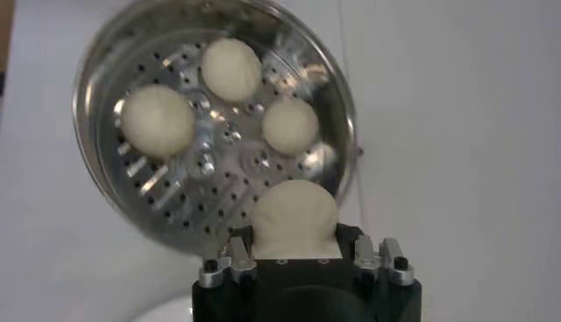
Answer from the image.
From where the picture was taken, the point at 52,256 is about 39 cm away.
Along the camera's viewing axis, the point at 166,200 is 32 cm out.
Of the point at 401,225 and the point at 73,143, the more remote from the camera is the point at 401,225.
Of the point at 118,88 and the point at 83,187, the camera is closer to the point at 118,88.
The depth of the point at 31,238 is 38 cm.
